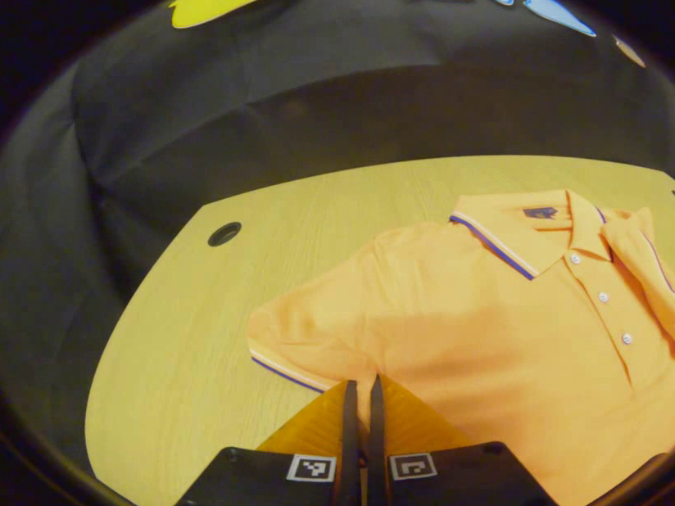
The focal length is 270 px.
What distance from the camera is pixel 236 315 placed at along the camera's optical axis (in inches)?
9.08

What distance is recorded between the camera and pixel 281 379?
16.2cm

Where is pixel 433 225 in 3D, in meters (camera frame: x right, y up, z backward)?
(0.094, 0.032, -0.245)

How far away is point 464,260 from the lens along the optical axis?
7.78 inches

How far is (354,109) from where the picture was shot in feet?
1.19

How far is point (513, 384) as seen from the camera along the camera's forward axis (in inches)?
4.28

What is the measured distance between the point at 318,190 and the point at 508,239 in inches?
11.76

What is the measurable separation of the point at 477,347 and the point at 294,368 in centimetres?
12.2

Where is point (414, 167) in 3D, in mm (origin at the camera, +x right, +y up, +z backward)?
(121, 161, -395)

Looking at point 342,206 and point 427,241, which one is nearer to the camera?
point 427,241

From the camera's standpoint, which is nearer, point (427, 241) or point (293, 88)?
point (427, 241)

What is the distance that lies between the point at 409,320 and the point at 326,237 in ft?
0.52

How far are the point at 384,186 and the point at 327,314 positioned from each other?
25.0 centimetres

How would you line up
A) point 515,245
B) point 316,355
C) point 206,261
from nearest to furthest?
point 316,355 < point 515,245 < point 206,261

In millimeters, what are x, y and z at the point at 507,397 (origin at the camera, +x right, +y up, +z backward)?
(95, -93, -104)

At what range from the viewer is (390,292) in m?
0.19

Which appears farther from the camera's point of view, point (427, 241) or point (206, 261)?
point (206, 261)

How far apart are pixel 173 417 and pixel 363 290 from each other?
0.690 ft

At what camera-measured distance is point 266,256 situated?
299mm

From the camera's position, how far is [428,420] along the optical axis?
86mm

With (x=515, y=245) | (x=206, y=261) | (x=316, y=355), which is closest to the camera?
(x=316, y=355)

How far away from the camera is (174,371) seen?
0.616 ft

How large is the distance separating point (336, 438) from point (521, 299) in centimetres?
16.0
